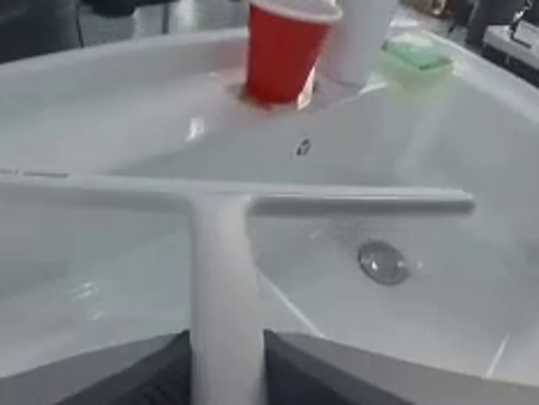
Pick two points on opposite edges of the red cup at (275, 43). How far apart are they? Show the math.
Physical size ~ 5.4 cm
Endpoints: (248, 43), (322, 43)
Size in pixels = 322 - 248 = 74 px
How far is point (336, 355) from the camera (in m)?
0.088
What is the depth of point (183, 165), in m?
0.228
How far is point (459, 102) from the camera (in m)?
0.401
